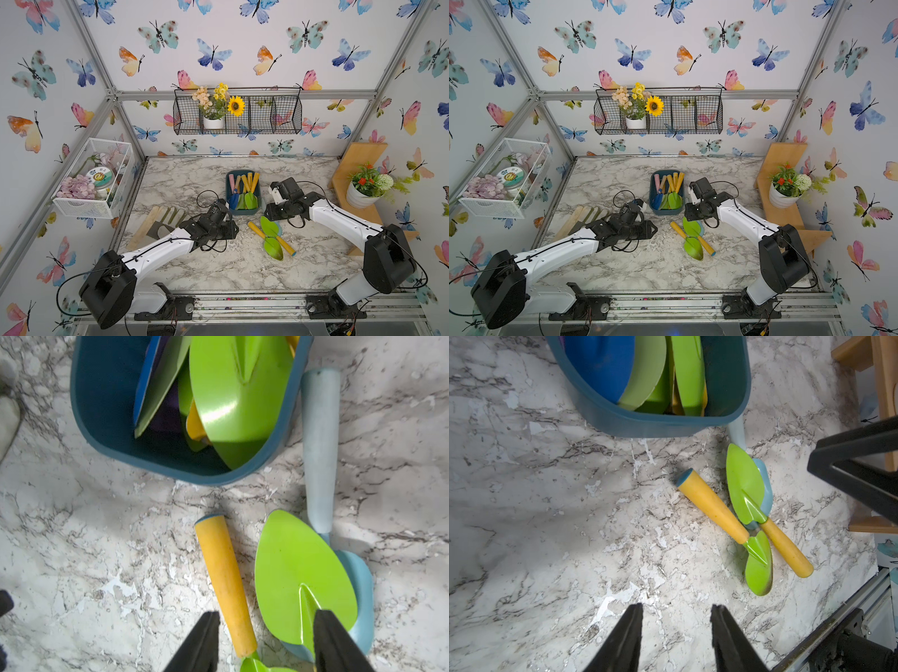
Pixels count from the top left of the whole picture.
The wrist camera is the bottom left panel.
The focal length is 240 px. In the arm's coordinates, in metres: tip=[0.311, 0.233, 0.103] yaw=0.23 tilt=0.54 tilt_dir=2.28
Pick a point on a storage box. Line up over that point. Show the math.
Storage box: pixel (104, 375)
Going straight down, the gripper lands at: (292, 568)
Error right in the image: about -0.142 m
Error up in the image: about 0.137 m
Image right, in the arm's axes = (cos(yaw), sin(yaw)) = (cos(0.23), sin(0.23)) = (0.974, 0.228)
Image up, in the arm's axes = (-sin(yaw), cos(yaw)) = (-0.228, 0.974)
Move = error right * image right + error up * image up = -0.142 * (0.974, 0.228) + 0.137 * (-0.228, 0.974) = (-0.170, 0.101) m
New position = tip + move = (0.311, 0.233) + (-0.170, 0.101) = (0.141, 0.334) m
Length of the move = sqrt((-0.170)^2 + 0.101^2) = 0.198 m
Lined up before moving (within 0.02 m)? 0.198 >= 0.02, so no
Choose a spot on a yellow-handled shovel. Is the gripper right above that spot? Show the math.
Yellow-handled shovel: pixel (226, 582)
Going straight down, the gripper lands at: (292, 568)
Error right in the image: about -0.050 m
Error up in the image: about -0.013 m
Image right, in the arm's axes = (cos(yaw), sin(yaw)) = (cos(0.23), sin(0.23)) = (0.974, 0.228)
Image up, in the arm's axes = (-sin(yaw), cos(yaw)) = (-0.228, 0.974)
Move = error right * image right + error up * image up = -0.050 * (0.974, 0.228) + (-0.013) * (-0.228, 0.974) = (-0.046, -0.024) m
New position = tip + move = (0.311, 0.233) + (-0.046, -0.024) = (0.265, 0.209) m
Length of the move = sqrt((-0.046)^2 + (-0.024)^2) = 0.052 m
Lined up (within 0.02 m)? 0.052 >= 0.02, so no
